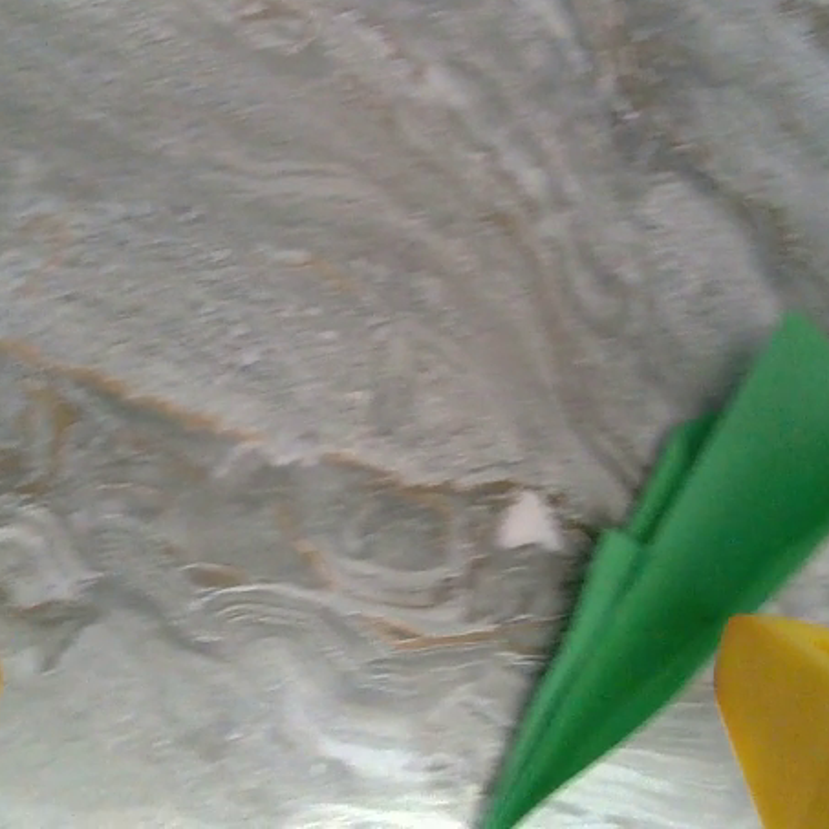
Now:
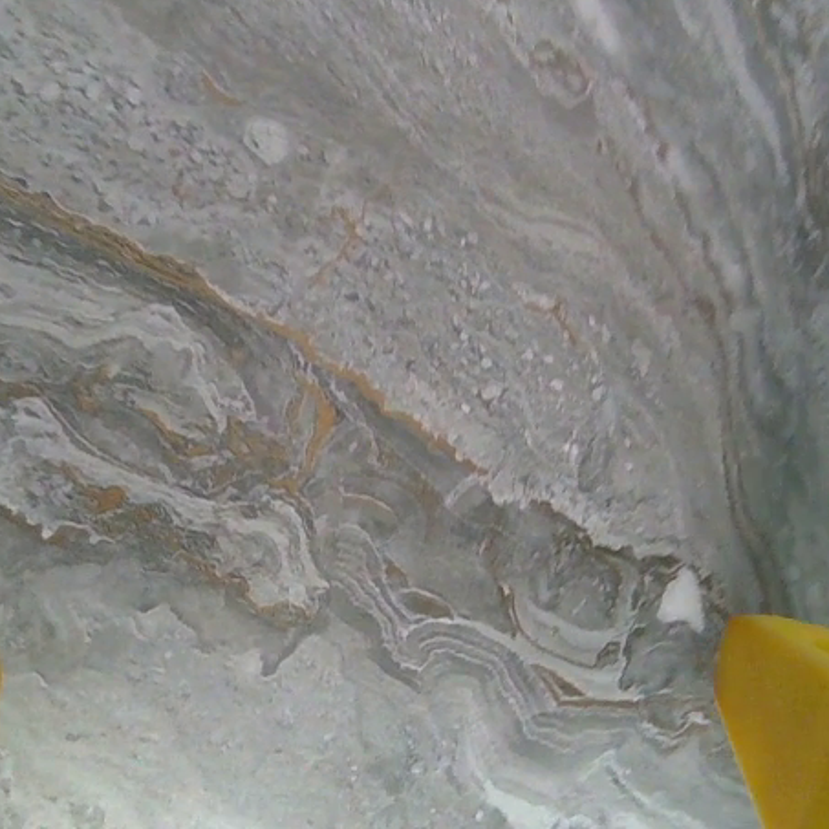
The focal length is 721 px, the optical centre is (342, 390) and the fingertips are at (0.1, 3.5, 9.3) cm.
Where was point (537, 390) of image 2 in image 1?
[305, 345]
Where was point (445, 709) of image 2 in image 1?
[257, 672]
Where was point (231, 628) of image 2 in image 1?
out of view
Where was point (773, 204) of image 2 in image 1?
[571, 96]
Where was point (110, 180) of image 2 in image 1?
out of view
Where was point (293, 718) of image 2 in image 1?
[83, 706]
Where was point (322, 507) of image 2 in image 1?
[78, 503]
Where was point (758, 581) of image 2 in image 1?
[623, 487]
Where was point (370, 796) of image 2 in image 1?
[187, 767]
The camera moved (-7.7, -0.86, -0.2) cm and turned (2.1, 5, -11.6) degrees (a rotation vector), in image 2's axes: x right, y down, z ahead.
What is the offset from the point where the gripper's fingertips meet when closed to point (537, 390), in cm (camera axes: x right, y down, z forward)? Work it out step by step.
Match in image 1: (305, 345)
Lens distortion: small
Without the rotation = (305, 345) rotated by (-2.1, -5, 11.6) degrees = (249, 358)
Shift in x = 249 - 537 = -288 px
Pixels from centre = 249 - 342 = -93 px
Depth = (focal length * move right - pixels from centre * move ahead) / shift = (721 * (-7.7) - (-93) * (-0.2)) / (-288) = (-5551.7 - 18.6) / (-288) = -5570.3 / (-288) = 19.3 cm
Right of the camera = (x - centre x) * depth / focal length = (537 - 342) * 19.3 / 721 = 5.2 cm
Down from the camera = (y - centre y) * depth / focal length = (390 - 390) * 19.3 / 721 = 0.0 cm
Offset = (right, down, depth) - fingertips = (5.2, 0.0, 19.3) - (0.1, 3.5, 9.3) = (5.1, -3.5, 10.0) cm
Between the fingers? no
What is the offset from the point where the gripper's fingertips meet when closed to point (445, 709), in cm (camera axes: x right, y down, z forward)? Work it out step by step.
Match in image 1: (257, 672)
Lens distortion: small
Without the rotation = (257, 672) rotated by (-2.1, -5, 11.6) degrees = (131, 678)
Shift in x = 131 - 445 = -314 px
Pixels from centre = 131 - 342 = -211 px
Depth = (focal length * move right - pixels from centre * move ahead) / shift = (721 * (-7.7) - (-211) * (-0.2)) / (-314) = (-5551.7 - 42.2) / (-314) = -5593.9 / (-314) = 17.8 cm
Right of the camera = (x - centre x) * depth / focal length = (445 - 342) * 17.8 / 721 = 2.5 cm
Down from the camera = (y - centre y) * depth / focal length = (709 - 390) * 17.8 / 721 = 7.9 cm
Offset = (right, down, depth) - fingertips = (2.5, 7.9, 17.8) - (0.1, 3.5, 9.3) = (2.4, 4.4, 8.5) cm
Between the fingers? no
